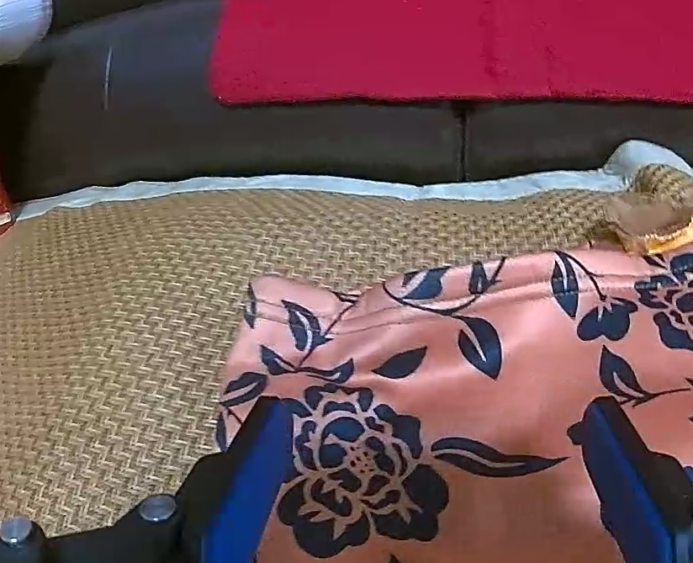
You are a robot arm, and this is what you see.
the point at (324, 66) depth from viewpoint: 18 inches.
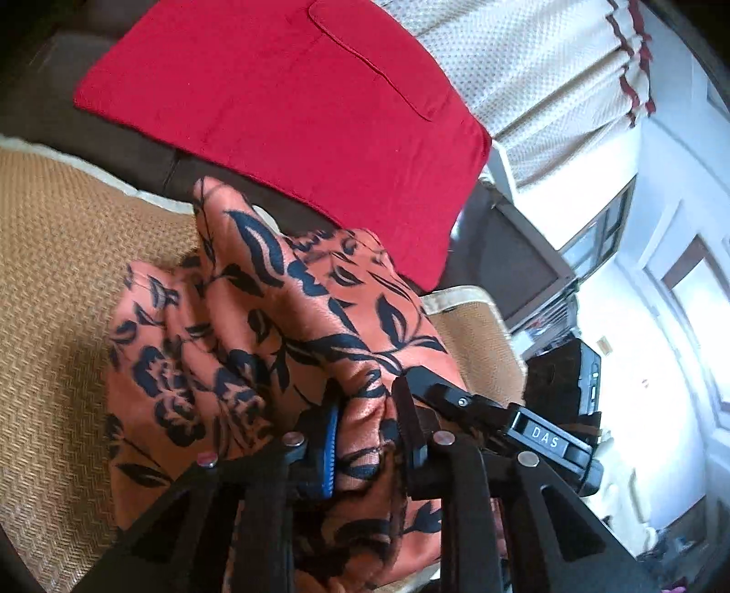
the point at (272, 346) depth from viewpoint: 5 inches.
